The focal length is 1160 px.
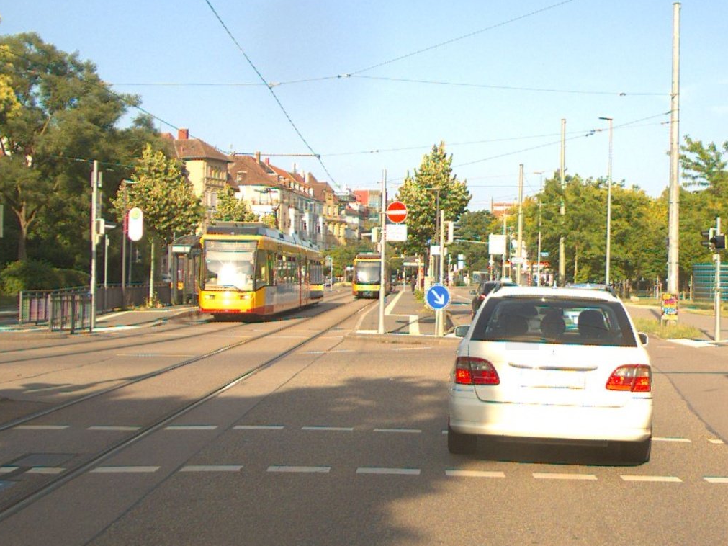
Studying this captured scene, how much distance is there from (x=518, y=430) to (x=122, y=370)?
1152 cm

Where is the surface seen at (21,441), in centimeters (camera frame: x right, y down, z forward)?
(-311, 147, 1111)

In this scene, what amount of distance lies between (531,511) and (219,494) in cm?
217

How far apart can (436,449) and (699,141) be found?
51.0m

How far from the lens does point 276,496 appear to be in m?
8.23

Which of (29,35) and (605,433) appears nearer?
(605,433)

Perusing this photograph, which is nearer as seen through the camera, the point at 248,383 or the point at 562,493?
the point at 562,493

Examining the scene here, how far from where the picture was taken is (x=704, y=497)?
26.9 feet

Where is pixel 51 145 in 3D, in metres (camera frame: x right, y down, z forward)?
(-16.17, -6.34, 62.97)

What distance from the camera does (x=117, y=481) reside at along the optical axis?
28.9 feet

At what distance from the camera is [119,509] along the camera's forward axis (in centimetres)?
784

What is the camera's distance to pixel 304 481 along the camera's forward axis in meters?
8.76

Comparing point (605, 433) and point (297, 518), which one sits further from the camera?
point (605, 433)

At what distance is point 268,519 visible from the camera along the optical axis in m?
7.45

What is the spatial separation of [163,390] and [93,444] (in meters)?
5.29

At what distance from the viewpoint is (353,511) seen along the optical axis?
25.3 feet

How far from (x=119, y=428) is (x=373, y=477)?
4071 mm

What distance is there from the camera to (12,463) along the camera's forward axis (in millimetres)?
9779

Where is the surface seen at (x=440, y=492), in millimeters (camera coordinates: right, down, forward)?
(561, 1530, 8519)

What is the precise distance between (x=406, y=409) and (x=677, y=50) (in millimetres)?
30613

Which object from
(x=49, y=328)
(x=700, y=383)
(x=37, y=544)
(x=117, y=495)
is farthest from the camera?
(x=49, y=328)

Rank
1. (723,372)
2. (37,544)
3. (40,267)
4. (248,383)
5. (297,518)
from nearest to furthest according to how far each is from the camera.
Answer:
1. (37,544)
2. (297,518)
3. (248,383)
4. (723,372)
5. (40,267)

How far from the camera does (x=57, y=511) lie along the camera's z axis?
7850 millimetres
